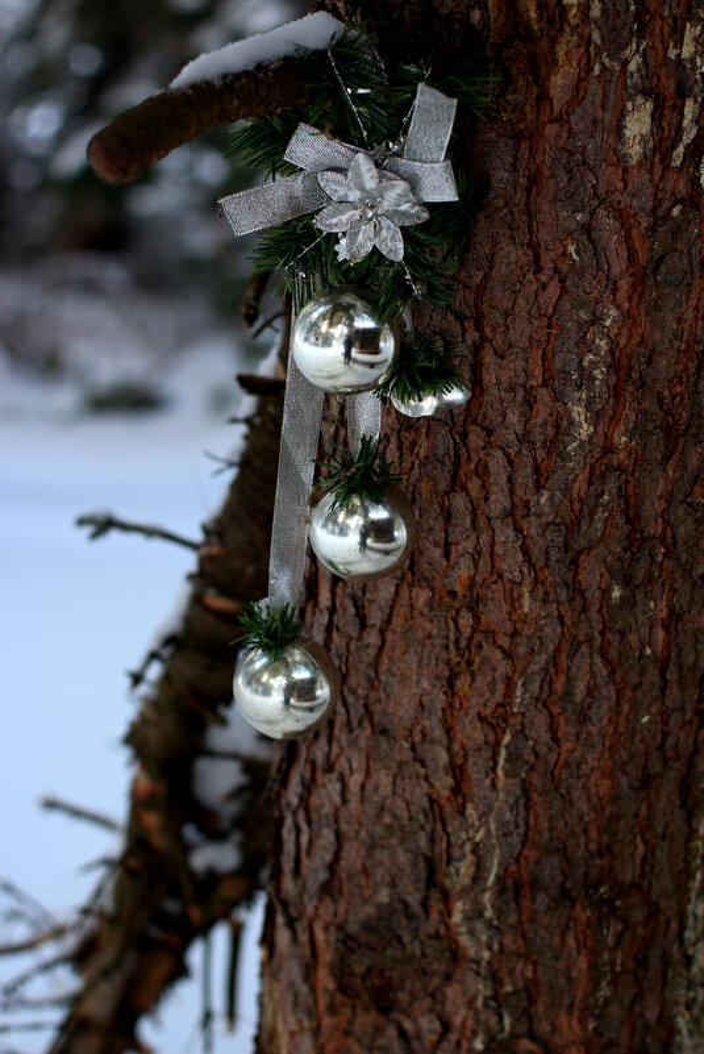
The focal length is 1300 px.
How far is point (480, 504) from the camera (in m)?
0.83
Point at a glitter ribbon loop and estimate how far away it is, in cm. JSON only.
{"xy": [341, 155], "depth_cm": 71.2}
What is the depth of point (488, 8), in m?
0.71
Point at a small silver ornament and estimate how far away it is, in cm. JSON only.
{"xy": [286, 690], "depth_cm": 77.6}
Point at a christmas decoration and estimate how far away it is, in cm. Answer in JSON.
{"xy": [348, 328], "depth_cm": 70.0}
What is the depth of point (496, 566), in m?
0.84
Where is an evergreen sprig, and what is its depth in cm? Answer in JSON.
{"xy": [363, 125], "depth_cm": 72.0}
